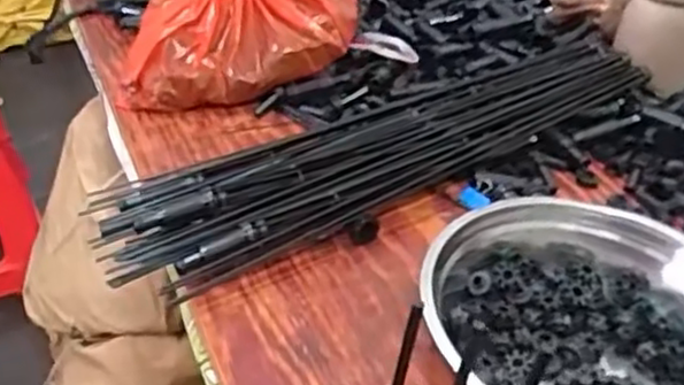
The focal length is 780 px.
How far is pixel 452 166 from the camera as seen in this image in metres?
0.719

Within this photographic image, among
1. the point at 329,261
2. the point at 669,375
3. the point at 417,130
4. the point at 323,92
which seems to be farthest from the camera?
the point at 323,92

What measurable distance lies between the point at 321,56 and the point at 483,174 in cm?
21.2

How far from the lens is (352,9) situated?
2.793 feet

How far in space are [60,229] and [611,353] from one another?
81.0 cm

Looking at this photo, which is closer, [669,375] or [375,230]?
[669,375]

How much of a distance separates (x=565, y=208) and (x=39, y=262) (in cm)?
83.5

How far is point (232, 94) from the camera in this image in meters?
0.795

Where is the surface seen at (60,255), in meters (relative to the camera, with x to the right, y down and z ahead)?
(-0.410, 0.092, 1.097)

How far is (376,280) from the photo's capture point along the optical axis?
0.621 meters

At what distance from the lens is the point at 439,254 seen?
57.9cm

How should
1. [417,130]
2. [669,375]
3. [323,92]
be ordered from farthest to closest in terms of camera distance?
[323,92] > [417,130] > [669,375]

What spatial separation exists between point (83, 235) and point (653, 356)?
75.8 cm

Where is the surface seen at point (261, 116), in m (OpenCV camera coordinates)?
(-0.085, -0.079, 0.798)

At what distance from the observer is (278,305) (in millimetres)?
603

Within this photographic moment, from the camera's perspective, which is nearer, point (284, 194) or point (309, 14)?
point (284, 194)

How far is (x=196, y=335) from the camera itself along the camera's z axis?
605 millimetres

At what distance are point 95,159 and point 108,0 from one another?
0.252 m

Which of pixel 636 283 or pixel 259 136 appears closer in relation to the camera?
pixel 636 283

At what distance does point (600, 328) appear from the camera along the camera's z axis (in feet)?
1.943

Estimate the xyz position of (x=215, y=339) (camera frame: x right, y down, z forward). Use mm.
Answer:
(-94, 107, 572)

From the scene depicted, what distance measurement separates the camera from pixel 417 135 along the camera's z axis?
72.1cm

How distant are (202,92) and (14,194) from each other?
78.1 cm
